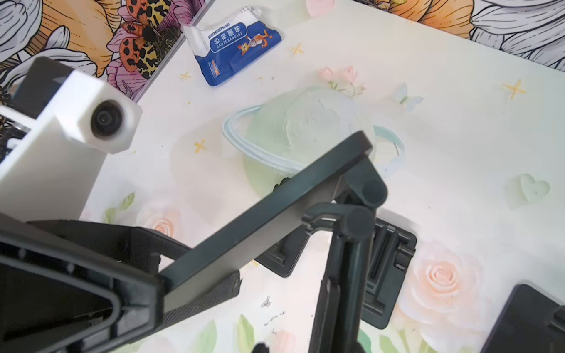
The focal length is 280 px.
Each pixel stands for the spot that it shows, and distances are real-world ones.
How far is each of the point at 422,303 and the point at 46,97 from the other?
36.9 cm

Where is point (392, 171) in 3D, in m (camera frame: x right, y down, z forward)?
(0.152, -0.006, 0.371)

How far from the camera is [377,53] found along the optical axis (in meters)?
0.437

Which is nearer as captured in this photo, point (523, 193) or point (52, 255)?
point (52, 255)

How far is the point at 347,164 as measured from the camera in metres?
0.104

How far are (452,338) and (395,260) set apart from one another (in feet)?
0.328

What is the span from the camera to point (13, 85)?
413 millimetres

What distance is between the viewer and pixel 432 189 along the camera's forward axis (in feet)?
1.152

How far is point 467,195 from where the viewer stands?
33.9cm

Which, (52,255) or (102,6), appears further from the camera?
(102,6)

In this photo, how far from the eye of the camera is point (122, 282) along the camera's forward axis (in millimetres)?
98

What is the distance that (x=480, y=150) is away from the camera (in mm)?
354

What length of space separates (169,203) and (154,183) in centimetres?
4.2

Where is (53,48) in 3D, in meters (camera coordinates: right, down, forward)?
(-0.320, -0.166, 0.434)

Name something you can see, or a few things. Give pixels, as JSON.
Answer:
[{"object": "phone stand", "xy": [286, 255]}]

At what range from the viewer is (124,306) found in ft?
0.311

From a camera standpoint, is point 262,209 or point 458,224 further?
point 458,224

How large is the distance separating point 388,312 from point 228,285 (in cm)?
22.4
